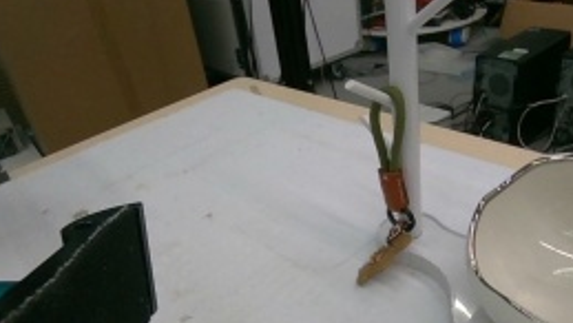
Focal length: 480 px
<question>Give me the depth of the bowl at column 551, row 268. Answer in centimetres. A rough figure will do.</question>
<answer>Somewhere near 29 centimetres.</answer>
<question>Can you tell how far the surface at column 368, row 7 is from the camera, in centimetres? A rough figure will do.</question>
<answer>Roughly 328 centimetres from the viewpoint.</answer>
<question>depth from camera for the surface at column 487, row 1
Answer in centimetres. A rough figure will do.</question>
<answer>Around 331 centimetres.</answer>
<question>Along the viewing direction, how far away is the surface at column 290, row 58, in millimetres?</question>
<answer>Depth: 1603 millimetres.</answer>
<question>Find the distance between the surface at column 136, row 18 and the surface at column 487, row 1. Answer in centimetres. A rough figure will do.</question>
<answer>About 245 centimetres apart.</answer>
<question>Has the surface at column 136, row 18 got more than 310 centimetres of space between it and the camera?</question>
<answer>nope</answer>
